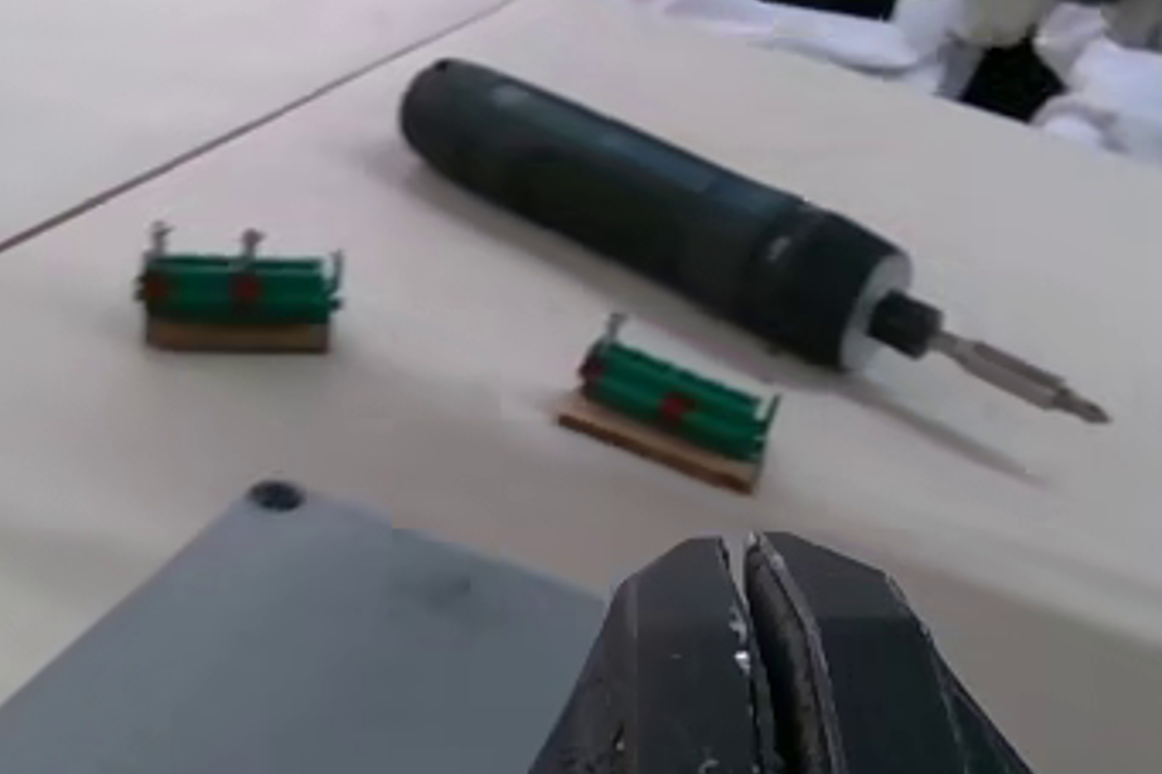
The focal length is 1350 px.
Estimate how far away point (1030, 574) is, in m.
0.315
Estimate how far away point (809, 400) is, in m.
0.360
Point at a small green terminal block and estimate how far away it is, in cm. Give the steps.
Pixel: (243, 301)
Edge pixels: (137, 286), (337, 300)
Apparent span = sqrt((337 - 137)^2 + (300 - 286)^2) = 200 px
True span ≈ 4.6 cm
Depth = focal length * true span / apparent span = 1350 * 4.6 / 200 = 31.0 cm
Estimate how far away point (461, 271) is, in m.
0.378
